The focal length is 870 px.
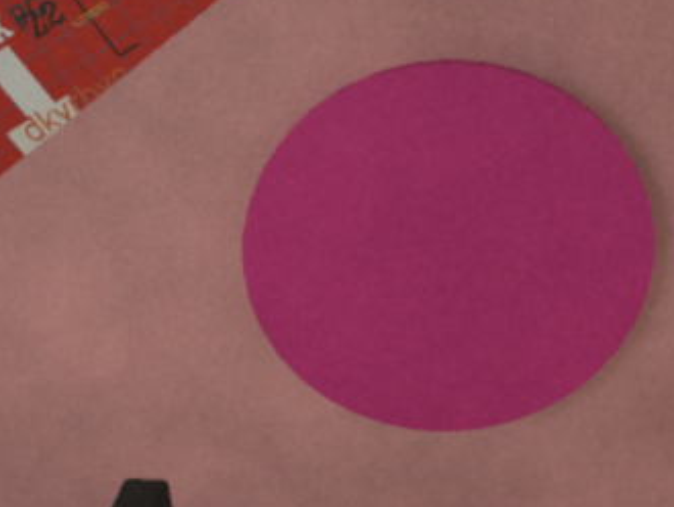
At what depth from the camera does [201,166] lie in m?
0.208

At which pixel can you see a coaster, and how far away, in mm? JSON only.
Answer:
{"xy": [448, 246], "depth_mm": 207}

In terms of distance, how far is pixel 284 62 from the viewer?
0.195 meters

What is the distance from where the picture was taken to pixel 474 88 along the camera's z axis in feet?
0.622

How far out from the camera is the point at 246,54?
19.5cm

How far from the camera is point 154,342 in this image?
23.1 cm

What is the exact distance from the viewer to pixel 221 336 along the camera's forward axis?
0.228 meters
